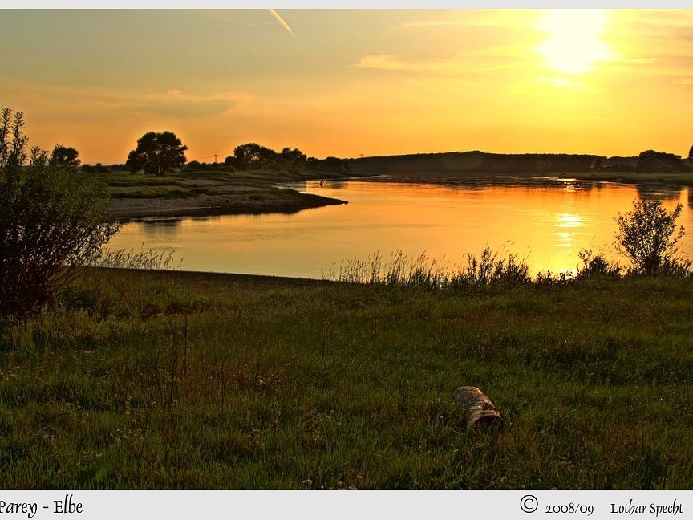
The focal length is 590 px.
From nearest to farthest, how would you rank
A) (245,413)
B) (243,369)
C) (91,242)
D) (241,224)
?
1. (245,413)
2. (243,369)
3. (91,242)
4. (241,224)

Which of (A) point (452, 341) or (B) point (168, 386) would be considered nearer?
(B) point (168, 386)

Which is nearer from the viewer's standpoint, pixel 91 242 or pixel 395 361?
pixel 395 361

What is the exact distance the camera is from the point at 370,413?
24.1ft

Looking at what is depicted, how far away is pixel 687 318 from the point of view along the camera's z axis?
45.3 feet

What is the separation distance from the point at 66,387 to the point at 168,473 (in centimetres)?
313

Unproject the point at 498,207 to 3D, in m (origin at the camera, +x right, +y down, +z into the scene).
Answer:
(19.99, -6.91, 77.77)

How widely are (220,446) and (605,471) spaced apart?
3946mm

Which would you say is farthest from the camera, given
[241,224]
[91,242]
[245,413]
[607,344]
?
[241,224]

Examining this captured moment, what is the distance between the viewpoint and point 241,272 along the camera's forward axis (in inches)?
1188

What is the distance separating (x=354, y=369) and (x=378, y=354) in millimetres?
1218

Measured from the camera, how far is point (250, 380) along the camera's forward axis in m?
8.40

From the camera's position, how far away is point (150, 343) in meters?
10.7

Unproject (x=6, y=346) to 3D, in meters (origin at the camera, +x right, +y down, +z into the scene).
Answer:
(-5.91, 1.50, 10.17)

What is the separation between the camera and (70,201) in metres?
13.3

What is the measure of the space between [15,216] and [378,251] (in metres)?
27.4

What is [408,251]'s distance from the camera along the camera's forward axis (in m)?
39.0

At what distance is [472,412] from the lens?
7.14 m

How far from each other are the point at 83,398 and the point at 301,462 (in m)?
3.46

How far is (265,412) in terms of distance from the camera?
7.19 metres

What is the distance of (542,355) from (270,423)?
5697 mm

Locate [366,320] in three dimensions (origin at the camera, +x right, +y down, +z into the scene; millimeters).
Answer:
(471, 1399, 13609)

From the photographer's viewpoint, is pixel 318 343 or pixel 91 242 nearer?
pixel 318 343
